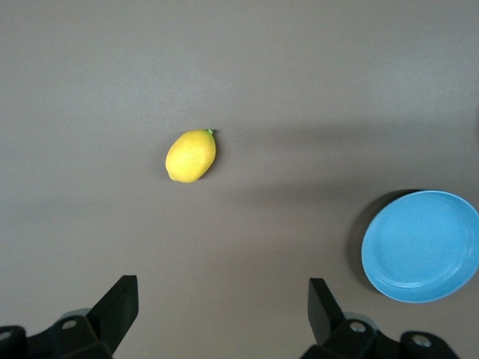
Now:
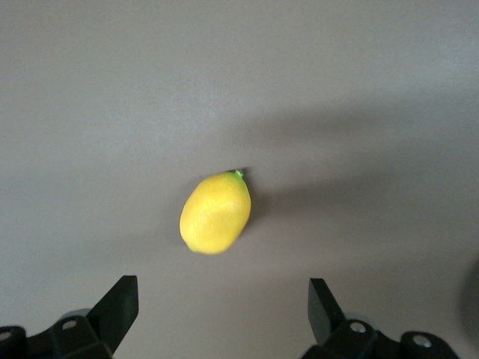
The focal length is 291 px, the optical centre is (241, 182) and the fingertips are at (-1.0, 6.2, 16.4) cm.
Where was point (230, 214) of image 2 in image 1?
[201, 155]
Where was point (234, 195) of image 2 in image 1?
[205, 144]
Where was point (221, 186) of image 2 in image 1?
[197, 136]
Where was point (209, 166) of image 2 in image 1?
[191, 125]
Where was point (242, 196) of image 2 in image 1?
[210, 145]
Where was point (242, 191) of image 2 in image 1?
[211, 142]
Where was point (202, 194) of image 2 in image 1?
[184, 139]
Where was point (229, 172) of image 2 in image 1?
[204, 129]
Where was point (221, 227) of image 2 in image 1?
[193, 163]
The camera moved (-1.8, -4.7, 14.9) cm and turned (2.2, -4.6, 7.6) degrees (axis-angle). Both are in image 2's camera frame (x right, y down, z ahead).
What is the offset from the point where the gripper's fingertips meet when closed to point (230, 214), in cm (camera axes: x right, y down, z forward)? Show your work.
In image 1: (201, 155)
Lens distortion: small
With the camera's turn undone = (201, 155) rotated by (-2.2, 4.6, -7.6) degrees = (222, 170)
Shift in y = 170 - 214 = -44 px
Pixels from centre = 170 - 182 = -12 px
Depth = (focal length · move down - pixels from centre · move ahead) / shift = (291 · (-4.7) - (-12) · 14.9) / (-44) = (-1367.7 - (-178.8)) / (-44) = -1188.9 / (-44) = 27.0 cm
Right of the camera = (x - centre x) · depth / focal length = (230 - 241) · 27.0 / 291 = -1.0 cm
Down from the camera = (y - centre y) · depth / focal length = (214 - 182) · 27.0 / 291 = 3.0 cm
From the fingertips = (right, down, depth) - fingertips = (-1.0, 3.0, 27.0) - (-1.0, 6.2, 16.4) = (0.0, -3.2, 10.6) cm
Would the fingertips close on that exact spot? no
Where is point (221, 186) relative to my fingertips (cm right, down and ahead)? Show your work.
In image 1: (197, 136)
Lens distortion: small
With the camera's turn undone = (197, 136) rotated by (-2.2, 4.6, -7.6) degrees = (216, 152)
Shift in y = 152 - 186 = -34 px
Pixels from centre = 152 - 182 = -30 px
Depth = (focal length · move down - pixels from centre · move ahead) / shift = (291 · (-4.7) - (-30) · 14.9) / (-34) = (-1367.7 - (-447)) / (-34) = -920.7 / (-34) = 27.1 cm
Right of the camera = (x - centre x) · depth / focal length = (221 - 241) · 27.1 / 291 = -1.9 cm
Down from the camera = (y - centre y) · depth / focal length = (186 - 182) · 27.1 / 291 = 0.4 cm
From the fingertips = (right, down, depth) - fingertips = (-1.9, 0.4, 27.1) - (-1.0, 6.2, 16.4) = (-0.9, -5.8, 10.7) cm
Would the fingertips close on that exact spot? no
